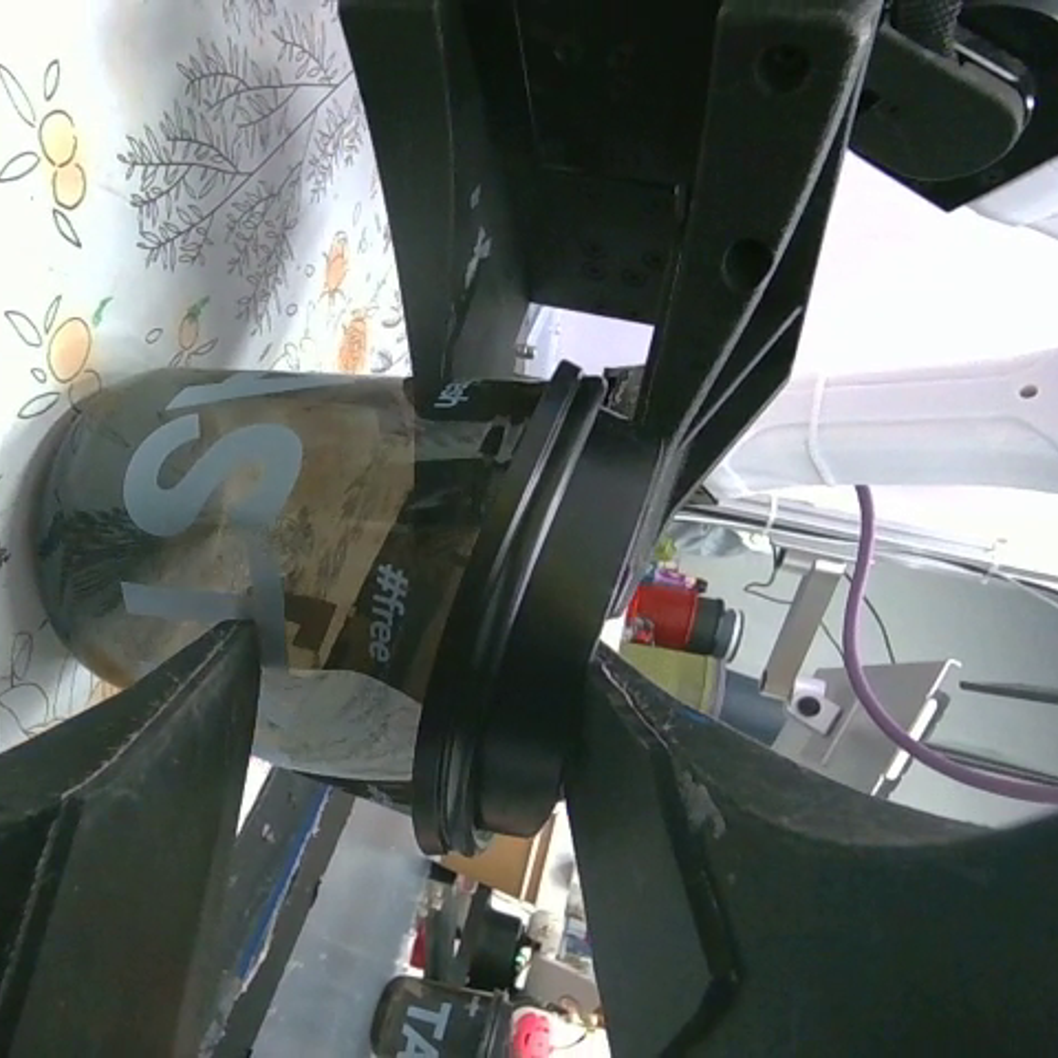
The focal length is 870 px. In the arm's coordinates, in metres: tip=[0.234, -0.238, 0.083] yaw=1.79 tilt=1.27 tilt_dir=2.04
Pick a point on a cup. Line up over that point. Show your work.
Cup: pixel (272, 552)
Spot straight below the gripper: (83, 567)
Error right in the picture: about -0.004 m
Error up in the picture: about 0.017 m
Picture right, in the arm's axes = (cos(yaw), sin(yaw)) = (cos(1.79), sin(1.79)) = (-0.217, 0.976)
Picture up, in the arm's axes = (-sin(yaw), cos(yaw)) = (-0.976, -0.217)
Move = error right * picture right + error up * picture up = -0.004 * (-0.217, 0.976) + 0.017 * (-0.976, -0.217) = (-0.016, -0.008) m
Target = tip + move = (0.234, -0.238) + (-0.016, -0.008) = (0.218, -0.246) m
Distance to move = sqrt((-0.016)^2 + (-0.008)^2) = 0.018 m
Lined up to begin with (within 0.02 m)? 0.018 < 0.02, so yes
